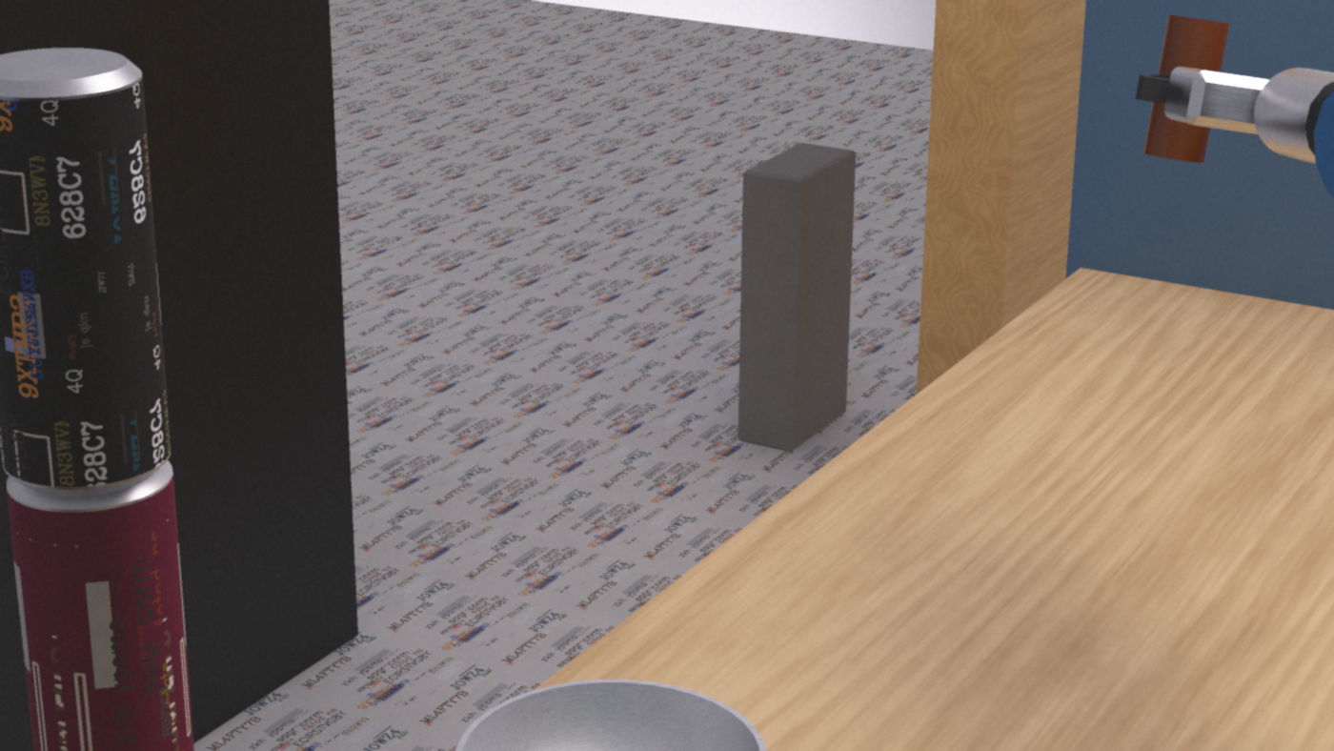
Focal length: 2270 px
Q1. Determine the additional camera distance of point (1189,417) over point (522,745).
A1. 469 mm

Q2. Which one's nearer, point (1101,312) or point (660,743)?
A2. point (660,743)

Q3. What is the depth value of the cylinder @ (1187,51)?
A3. 1217 mm

